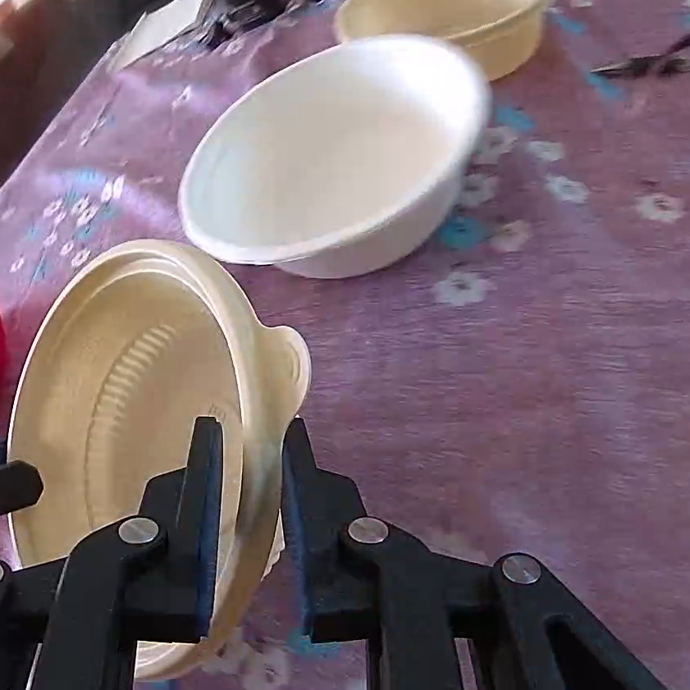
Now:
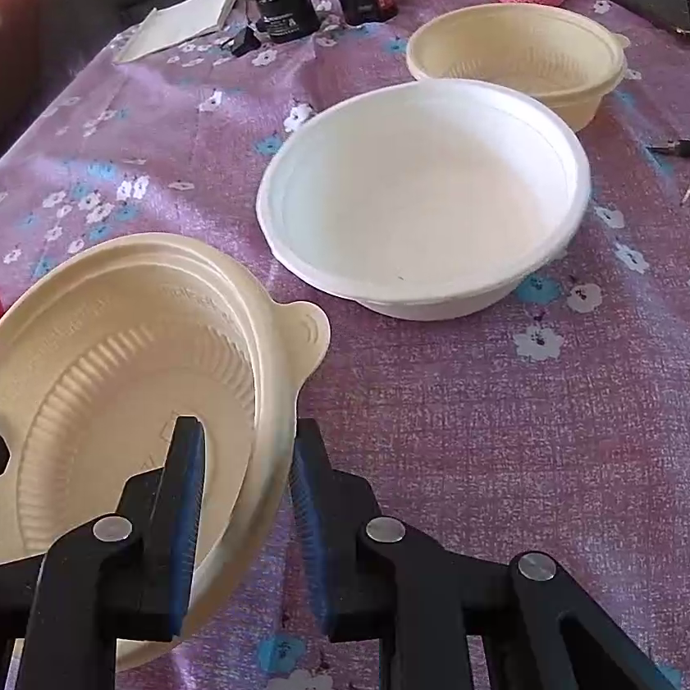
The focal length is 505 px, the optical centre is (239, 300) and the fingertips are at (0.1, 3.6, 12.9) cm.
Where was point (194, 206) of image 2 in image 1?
[158, 197]
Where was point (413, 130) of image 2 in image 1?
[329, 95]
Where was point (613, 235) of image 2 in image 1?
[546, 167]
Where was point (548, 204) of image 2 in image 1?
[444, 139]
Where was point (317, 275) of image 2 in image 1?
[237, 249]
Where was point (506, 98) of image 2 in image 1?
[415, 45]
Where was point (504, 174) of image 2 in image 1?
[407, 119]
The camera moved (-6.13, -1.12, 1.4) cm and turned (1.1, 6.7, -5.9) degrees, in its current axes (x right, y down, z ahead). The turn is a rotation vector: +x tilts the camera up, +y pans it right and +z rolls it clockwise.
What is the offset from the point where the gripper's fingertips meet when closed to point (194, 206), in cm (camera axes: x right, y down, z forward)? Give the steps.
Same point in image 1: (158, 197)
Lens distortion: small
Corrected for the turn = (158, 197) rotated by (-1.1, -6.7, 5.9) degrees = (107, 194)
Shift in x = 107 − 194 = -87 px
Pixels from centre = 107 − 239 = -132 px
Depth = (focal length × move right − pixels from centre × move ahead) ÷ shift = (505 × (-6.13) − (-132) × 1.4) ÷ (-87) = (-3095.65 − (-184.8)) ÷ (-87) = -2910.85 ÷ (-87) = 33.5 cm
Right of the camera = (x − centre x) × depth ÷ focal length = (194 − 239) × 33.5 ÷ 505 = -3.0 cm
Down from the camera = (y − centre y) × depth ÷ focal length = (206 − 300) × 33.5 ÷ 505 = -6.2 cm
From the fingertips = (right, down, depth) − fingertips = (-3.0, -6.2, 33.5) − (0.1, 3.6, 12.9) = (-3.1, -9.8, 20.6) cm
Would the fingertips close on that exact spot? no
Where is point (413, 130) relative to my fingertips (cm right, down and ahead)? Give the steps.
Same point in image 1: (329, 95)
Lens distortion: large, but it mostly cancels out here
Corrected for the turn = (329, 95) rotated by (-1.1, -6.7, 5.9) degrees = (288, 116)
Shift in x = 288 − 413 = -125 px
Pixels from centre = 288 − 239 = 49 px
Depth = (focal length × move right − pixels from centre × move ahead) ÷ shift = (505 × (-6.13) − 49 × 1.4) ÷ (-125) = (-3095.65 − 68.6) ÷ (-125) = -3164.25 ÷ (-125) = 25.3 cm
Right of the camera ≈ 9.6 cm
Down from the camera ≈ -9.3 cm
From the fingertips = (right, down, depth) − fingertips = (9.6, -9.3, 25.3) − (0.1, 3.6, 12.9) = (9.5, -12.9, 12.4) cm
Would the fingertips close on that exact spot? no
